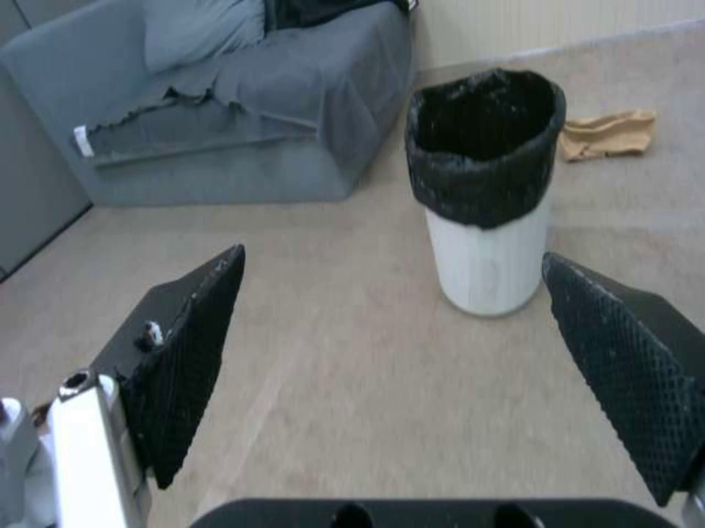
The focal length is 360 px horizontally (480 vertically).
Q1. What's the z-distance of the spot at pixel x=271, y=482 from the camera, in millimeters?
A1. It's about 571 mm away.

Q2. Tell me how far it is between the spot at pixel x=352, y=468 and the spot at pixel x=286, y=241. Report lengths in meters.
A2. Straight line: 0.579 m.

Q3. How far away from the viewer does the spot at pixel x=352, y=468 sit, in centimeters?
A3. Roughly 54.9 cm.

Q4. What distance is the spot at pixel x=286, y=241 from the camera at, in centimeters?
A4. 101.7 cm or so.

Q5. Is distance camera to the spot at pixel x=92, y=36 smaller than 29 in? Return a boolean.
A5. false

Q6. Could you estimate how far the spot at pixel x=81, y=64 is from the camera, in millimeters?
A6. Looks like 1496 mm.

